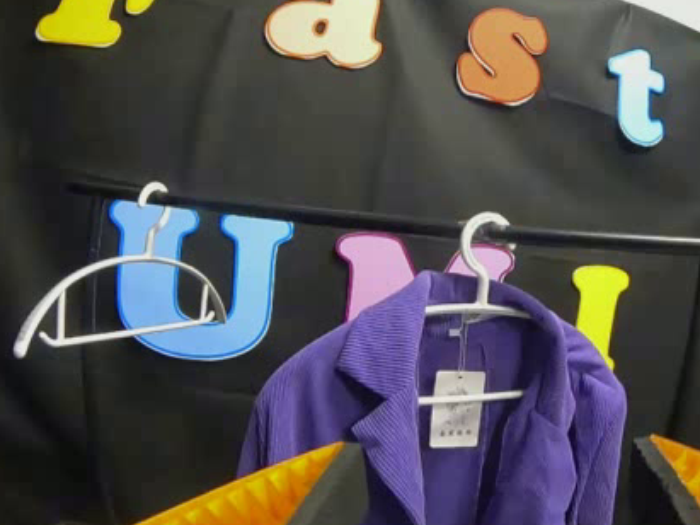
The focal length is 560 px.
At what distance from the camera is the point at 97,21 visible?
0.896 metres

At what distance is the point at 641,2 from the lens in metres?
1.164

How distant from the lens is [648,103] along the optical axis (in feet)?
3.640

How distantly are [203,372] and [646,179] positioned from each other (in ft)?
3.462

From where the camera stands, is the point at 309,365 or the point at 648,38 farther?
the point at 648,38

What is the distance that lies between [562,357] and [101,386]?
0.804m

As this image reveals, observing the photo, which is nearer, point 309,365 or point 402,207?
point 309,365

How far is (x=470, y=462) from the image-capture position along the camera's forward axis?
54.4 centimetres

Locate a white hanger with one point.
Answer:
[482, 304]

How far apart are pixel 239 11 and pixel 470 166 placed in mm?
586

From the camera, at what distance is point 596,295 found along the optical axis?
111.9 cm

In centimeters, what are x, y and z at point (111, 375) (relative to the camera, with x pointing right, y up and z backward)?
(-44.5, -24.0, -91.6)

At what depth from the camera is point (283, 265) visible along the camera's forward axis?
976 mm

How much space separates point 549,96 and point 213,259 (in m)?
0.791

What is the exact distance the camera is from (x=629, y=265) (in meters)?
1.131

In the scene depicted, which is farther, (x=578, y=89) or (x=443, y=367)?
(x=578, y=89)

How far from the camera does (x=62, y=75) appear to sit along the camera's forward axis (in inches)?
35.21

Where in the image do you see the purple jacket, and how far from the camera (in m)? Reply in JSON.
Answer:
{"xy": [462, 473], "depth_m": 0.546}

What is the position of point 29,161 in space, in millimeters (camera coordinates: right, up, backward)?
(-620, 183, -889)
